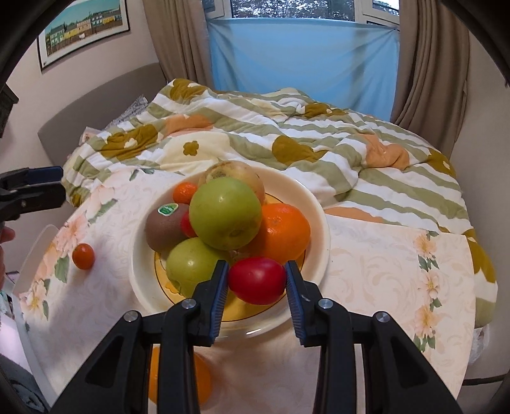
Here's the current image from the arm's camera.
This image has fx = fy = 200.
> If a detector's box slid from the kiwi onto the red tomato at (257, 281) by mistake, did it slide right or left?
right
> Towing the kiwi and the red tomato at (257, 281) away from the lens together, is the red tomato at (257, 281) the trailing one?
yes
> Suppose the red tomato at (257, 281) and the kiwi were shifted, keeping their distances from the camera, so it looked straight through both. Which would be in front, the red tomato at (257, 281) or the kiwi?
the red tomato
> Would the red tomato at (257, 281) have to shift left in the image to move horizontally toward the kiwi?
yes
